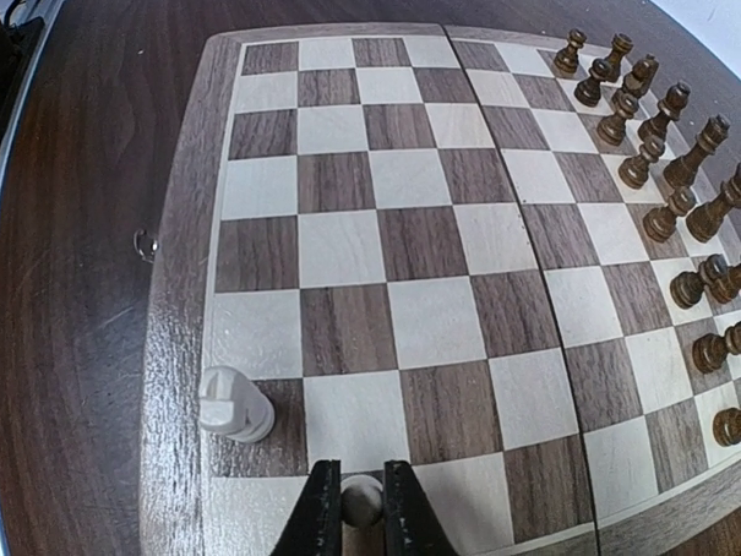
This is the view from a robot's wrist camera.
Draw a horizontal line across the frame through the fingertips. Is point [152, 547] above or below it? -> below
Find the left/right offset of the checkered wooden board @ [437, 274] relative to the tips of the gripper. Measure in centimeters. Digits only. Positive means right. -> 2.7
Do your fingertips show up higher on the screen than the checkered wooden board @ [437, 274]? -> no
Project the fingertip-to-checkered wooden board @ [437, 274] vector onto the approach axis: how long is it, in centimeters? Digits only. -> 6.6
